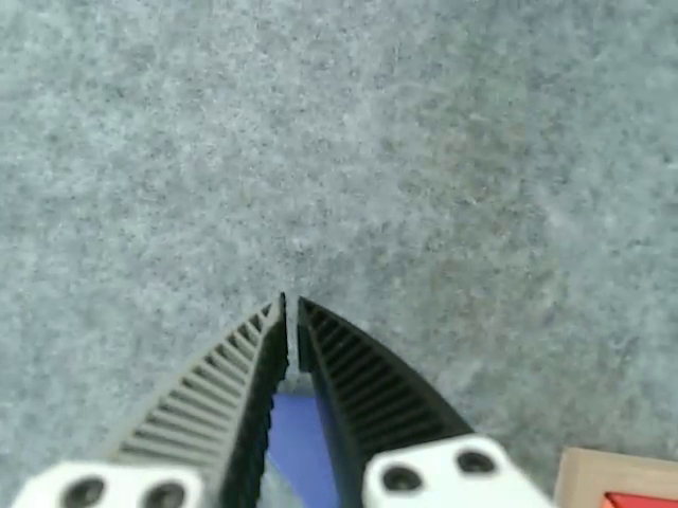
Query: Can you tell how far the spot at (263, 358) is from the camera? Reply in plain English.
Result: I'd estimate 10.2 cm.
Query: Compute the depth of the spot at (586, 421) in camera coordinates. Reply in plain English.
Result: Its depth is about 15.7 cm.
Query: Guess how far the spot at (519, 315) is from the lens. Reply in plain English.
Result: It's roughly 15.5 cm from the lens.
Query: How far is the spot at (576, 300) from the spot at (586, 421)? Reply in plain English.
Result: That's roughly 4.0 cm.
